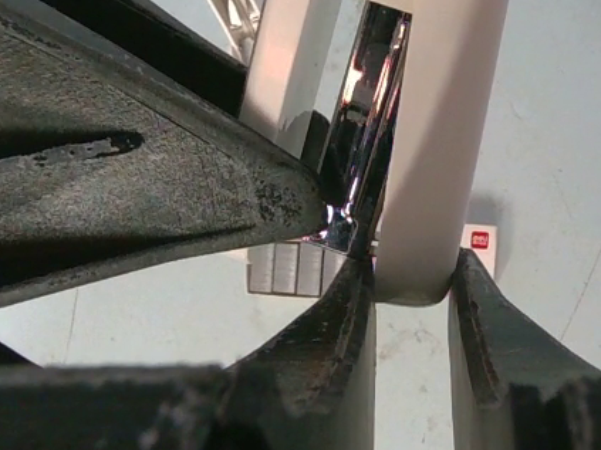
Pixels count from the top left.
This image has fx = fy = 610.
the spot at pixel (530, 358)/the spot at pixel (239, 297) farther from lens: The spot at pixel (239, 297)
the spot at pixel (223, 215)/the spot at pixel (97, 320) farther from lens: The spot at pixel (97, 320)
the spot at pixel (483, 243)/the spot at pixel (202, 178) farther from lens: The spot at pixel (483, 243)
